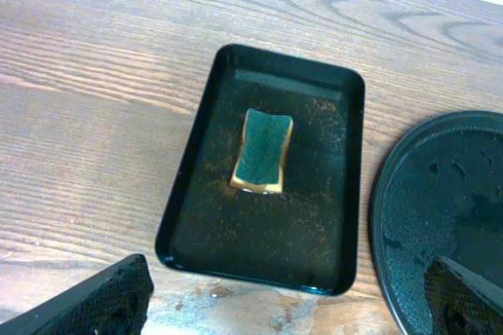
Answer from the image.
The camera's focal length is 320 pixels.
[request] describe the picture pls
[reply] A wrist or gripper camera looks down at a wooden surface with a black tray holding a green and tan sponge-like block, a round dark object to the right, and dark gripper fingers at the bottom corners.
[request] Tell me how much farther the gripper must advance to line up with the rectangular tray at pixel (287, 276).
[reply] Approx. 0.165 metres
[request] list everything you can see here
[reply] A black tray, a green and tan sponge-like block, a round dark object, a wooden surface and two dark gripper fingers.
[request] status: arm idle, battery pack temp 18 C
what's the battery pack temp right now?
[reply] The battery pack temp is 18 C.
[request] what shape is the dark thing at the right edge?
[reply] It looks round, though it's partly cut off by the edge of the photo.
